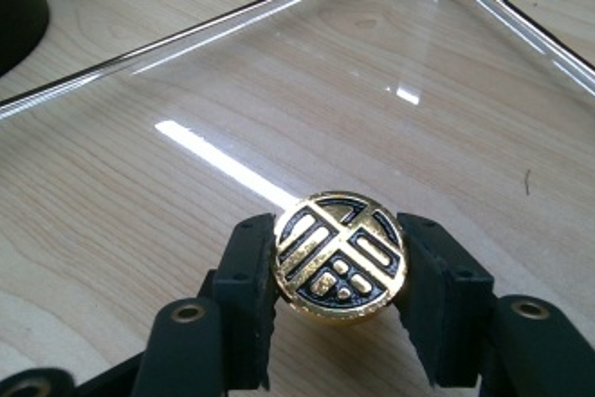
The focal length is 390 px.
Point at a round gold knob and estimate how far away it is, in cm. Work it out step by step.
Position in the image: (339, 264)
Edges: (274, 257), (406, 257)
Apparent span = 406 − 274 = 132 px
Actual span ≈ 2.9 cm
Distance from the camera = focal length × actual span ÷ apparent span = 390 × 2.9 ÷ 132 = 8.6 cm
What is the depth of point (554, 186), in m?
0.14
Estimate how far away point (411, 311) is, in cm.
8.7
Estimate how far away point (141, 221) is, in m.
0.14
